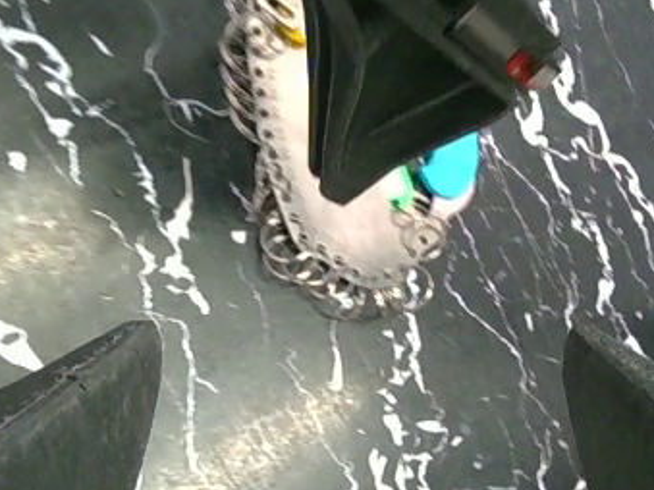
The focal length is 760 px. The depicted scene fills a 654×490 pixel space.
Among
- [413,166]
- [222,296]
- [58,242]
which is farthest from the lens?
[413,166]

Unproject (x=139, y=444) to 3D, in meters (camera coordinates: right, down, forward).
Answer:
(-0.034, 0.037, 0.142)

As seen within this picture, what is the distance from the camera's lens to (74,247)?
0.960 ft

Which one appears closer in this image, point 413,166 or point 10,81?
point 10,81

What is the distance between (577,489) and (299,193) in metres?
0.21

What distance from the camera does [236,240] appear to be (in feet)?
1.06

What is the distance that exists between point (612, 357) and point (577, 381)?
0.02m

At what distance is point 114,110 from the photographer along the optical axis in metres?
0.31

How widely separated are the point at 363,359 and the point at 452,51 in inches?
6.56

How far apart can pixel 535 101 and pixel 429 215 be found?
110 millimetres

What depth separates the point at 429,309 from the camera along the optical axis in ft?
1.19

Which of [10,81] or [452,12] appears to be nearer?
[452,12]

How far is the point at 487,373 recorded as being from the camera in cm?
37.3

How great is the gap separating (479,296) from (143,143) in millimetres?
179

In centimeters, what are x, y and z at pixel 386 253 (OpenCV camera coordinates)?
(2.8, 0.4, 35.5)

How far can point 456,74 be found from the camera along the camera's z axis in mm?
240

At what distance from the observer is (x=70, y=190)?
296mm

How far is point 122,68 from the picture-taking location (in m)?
0.31

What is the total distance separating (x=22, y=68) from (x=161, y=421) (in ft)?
0.48

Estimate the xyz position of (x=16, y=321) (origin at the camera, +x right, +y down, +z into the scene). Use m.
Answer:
(-0.112, 0.028, 0.278)

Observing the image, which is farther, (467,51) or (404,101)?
(404,101)

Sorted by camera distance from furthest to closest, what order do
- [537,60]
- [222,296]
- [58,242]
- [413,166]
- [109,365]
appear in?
[413,166], [222,296], [58,242], [537,60], [109,365]

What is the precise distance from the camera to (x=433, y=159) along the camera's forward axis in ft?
1.22
